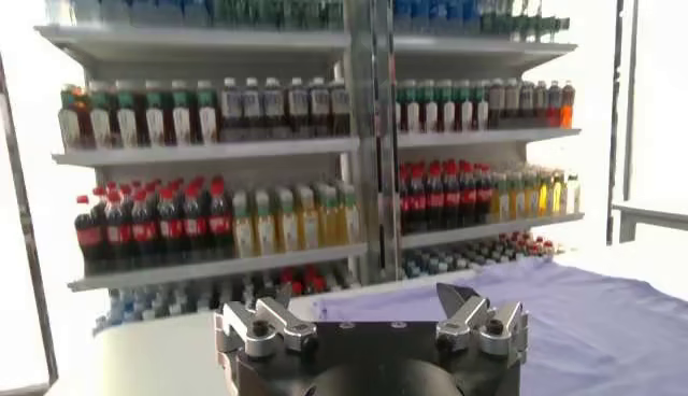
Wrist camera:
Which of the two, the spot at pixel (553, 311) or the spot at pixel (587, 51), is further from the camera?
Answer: the spot at pixel (587, 51)
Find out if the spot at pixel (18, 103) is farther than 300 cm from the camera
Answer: nope
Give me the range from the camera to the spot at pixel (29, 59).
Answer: 122.1 cm
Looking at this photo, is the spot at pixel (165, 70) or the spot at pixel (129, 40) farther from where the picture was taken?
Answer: the spot at pixel (165, 70)
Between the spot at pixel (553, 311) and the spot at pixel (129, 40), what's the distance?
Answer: 87.7 cm
